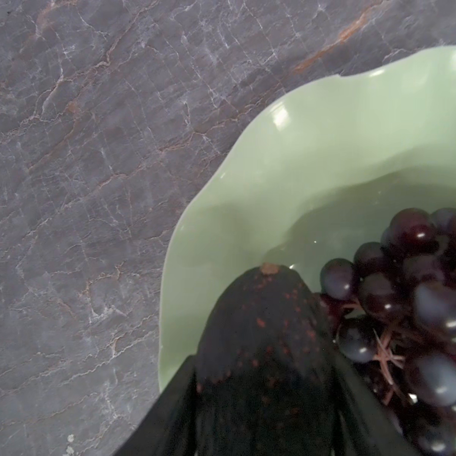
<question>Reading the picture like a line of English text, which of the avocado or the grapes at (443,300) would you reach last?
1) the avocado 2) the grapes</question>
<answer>2)</answer>
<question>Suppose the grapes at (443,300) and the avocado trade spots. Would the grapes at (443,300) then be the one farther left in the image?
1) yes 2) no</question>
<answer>1)</answer>
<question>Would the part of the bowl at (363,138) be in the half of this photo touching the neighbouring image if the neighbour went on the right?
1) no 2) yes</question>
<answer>2)</answer>
